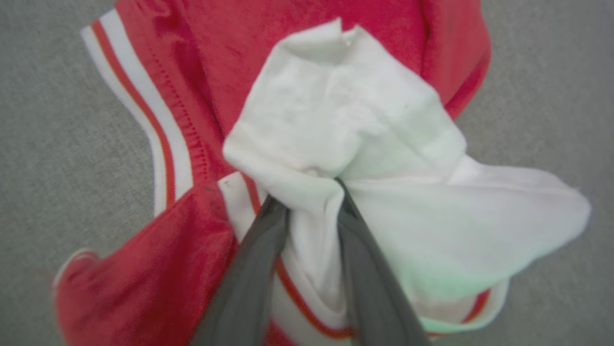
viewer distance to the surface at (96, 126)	9.1cm
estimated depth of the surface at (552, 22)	13.2cm
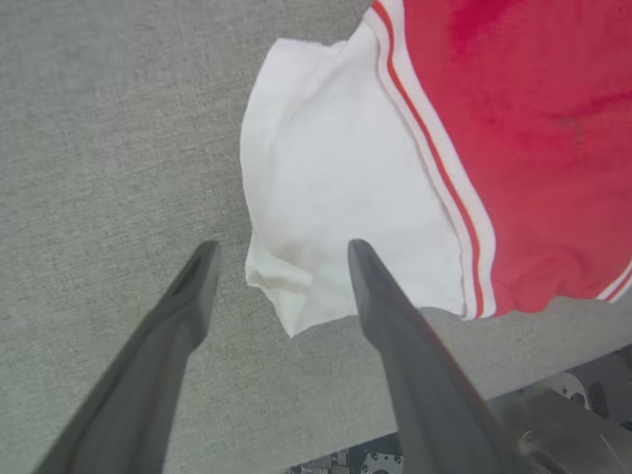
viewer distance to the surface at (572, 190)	16.5cm
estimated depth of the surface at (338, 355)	16.8cm
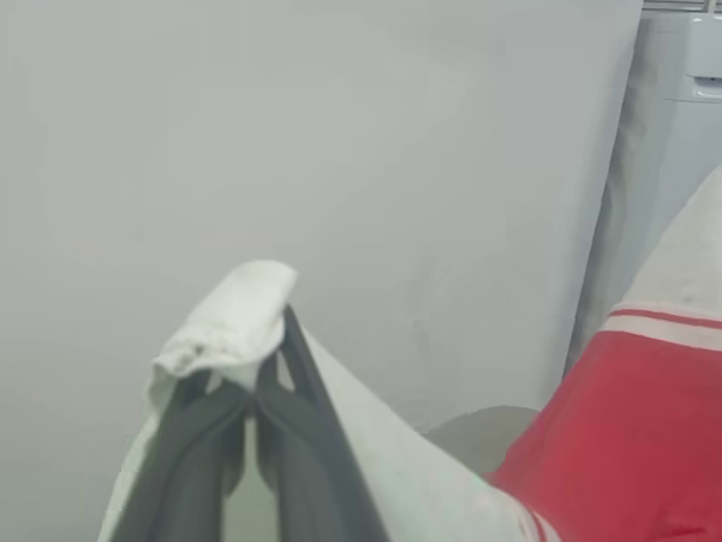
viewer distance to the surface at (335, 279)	74.5cm
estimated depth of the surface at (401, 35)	70.9cm
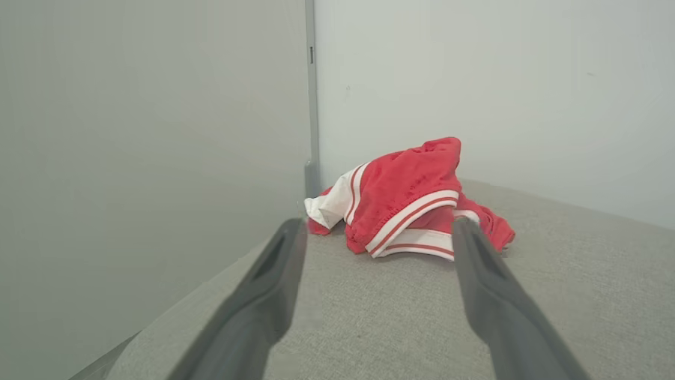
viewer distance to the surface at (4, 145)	51.0cm
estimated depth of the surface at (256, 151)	85.5cm
